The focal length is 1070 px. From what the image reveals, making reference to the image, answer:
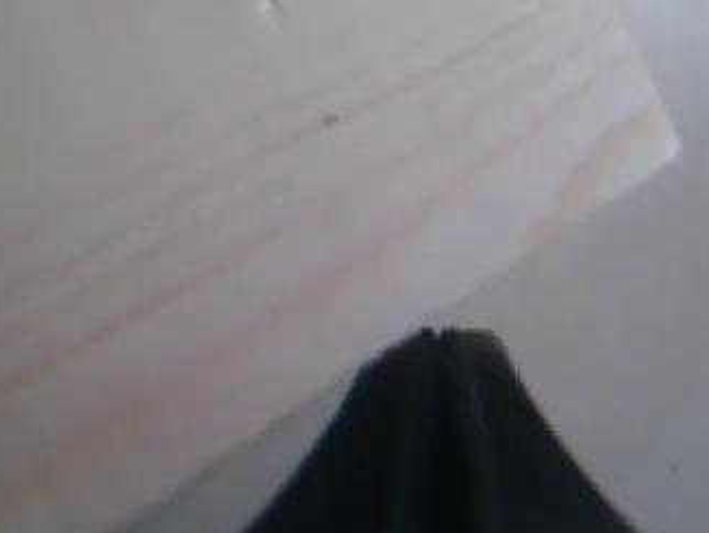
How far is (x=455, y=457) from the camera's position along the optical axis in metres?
0.10

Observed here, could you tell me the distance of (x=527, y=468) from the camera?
8.9 centimetres

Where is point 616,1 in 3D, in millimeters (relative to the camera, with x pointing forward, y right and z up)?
(206, 52, 53)

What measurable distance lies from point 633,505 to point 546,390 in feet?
0.09

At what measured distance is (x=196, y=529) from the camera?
0.16 m

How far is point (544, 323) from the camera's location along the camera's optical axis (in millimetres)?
188

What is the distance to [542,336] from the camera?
0.19m

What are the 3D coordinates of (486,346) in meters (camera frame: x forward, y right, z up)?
(0.113, 0.014, -0.008)

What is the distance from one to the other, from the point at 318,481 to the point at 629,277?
0.404ft

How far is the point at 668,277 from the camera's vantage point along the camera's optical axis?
0.661ft

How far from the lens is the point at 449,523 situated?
4.04 inches

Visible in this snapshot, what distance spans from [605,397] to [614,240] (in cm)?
2.8

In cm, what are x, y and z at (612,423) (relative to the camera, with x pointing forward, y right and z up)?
(19.1, 4.5, -2.7)

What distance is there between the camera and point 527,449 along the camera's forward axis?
9.2 centimetres

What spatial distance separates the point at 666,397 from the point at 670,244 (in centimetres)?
2.9

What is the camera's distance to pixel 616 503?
189 millimetres
